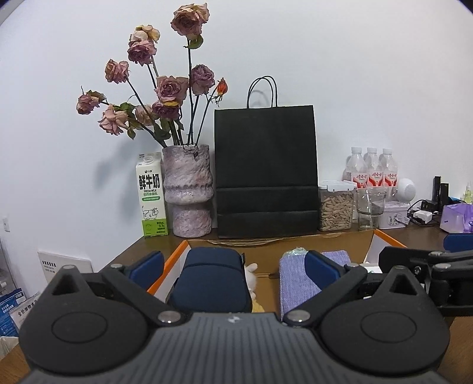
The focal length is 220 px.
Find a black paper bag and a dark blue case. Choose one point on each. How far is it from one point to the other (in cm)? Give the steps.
Black paper bag: pixel (266, 171), depth: about 54.5 cm
Dark blue case: pixel (211, 280), depth: about 20.3 cm
Difference in the image plane: about 17.8 cm
Depth difference = 54.5 - 20.3 = 34.2 cm
Total distance = sqrt(difference in the image plane^2 + depth difference^2) = sqrt(17.8^2 + 34.2^2) = 38.6 cm
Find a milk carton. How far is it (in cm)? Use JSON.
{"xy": [152, 195], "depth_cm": 59.0}
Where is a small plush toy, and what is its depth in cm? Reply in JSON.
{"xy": [251, 273], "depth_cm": 30.4}
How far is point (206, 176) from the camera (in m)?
0.573
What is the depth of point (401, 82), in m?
0.554
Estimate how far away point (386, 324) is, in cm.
4.5
